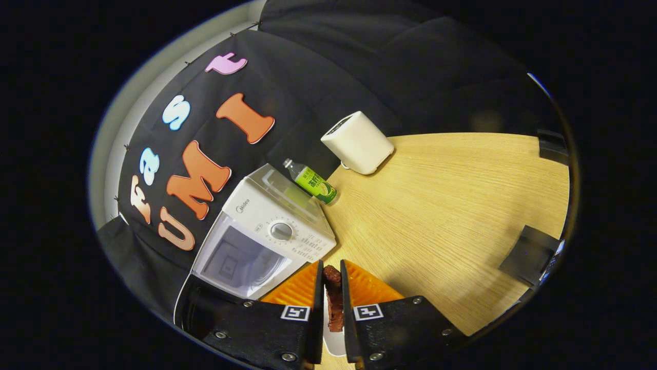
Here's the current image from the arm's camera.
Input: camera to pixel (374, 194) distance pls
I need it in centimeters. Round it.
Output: approx. 36 cm
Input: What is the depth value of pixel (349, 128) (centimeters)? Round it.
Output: approx. 35 cm
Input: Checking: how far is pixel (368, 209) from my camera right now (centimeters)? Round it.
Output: approx. 34 cm
